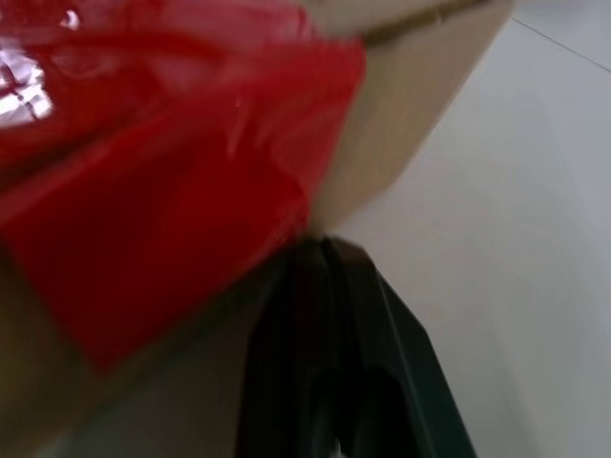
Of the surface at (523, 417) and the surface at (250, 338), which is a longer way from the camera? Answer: The surface at (523, 417).
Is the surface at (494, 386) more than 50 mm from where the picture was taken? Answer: Yes.
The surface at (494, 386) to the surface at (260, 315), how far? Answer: 70 mm.
